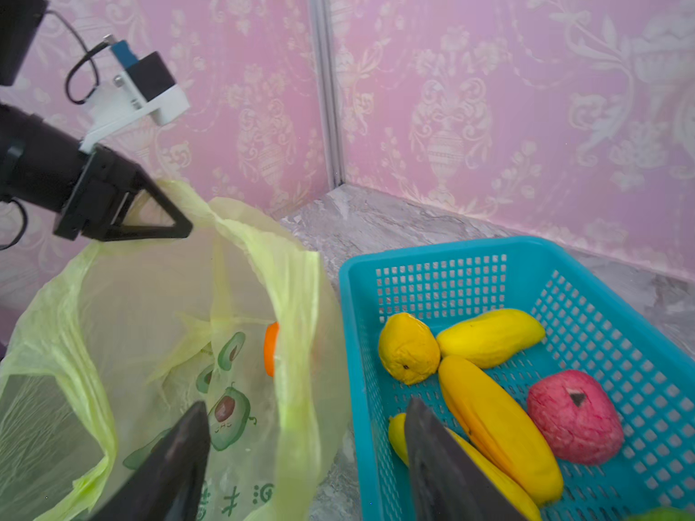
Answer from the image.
(1) Ignoring the half of the frame that the part of the teal basket at (618,346) is in, which half remains to look at, right or left?
Solution: Left.
(2) Between saying the teal basket at (618,346) is on the photo's right and saying it is on the photo's left, which is accurate, the first or the second?
Solution: The first.
